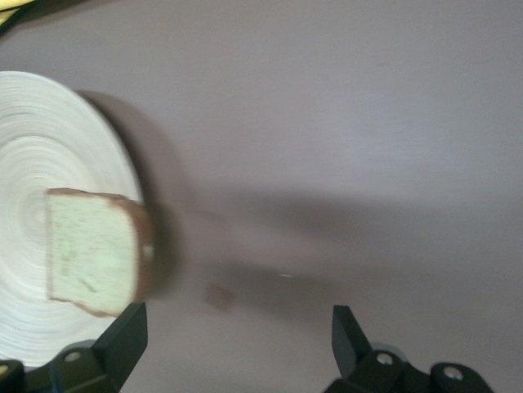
1. The plate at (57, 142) vs. the bread — which is nearer the gripper? Answer in a sentence.
Comparing distances from the fingertips to the plate and to the bread, the shorter one belongs to the bread.
